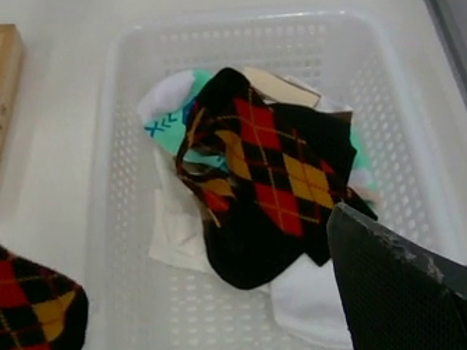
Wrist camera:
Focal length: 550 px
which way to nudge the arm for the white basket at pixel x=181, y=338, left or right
Right.
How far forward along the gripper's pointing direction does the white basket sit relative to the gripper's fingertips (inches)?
3.5 in.
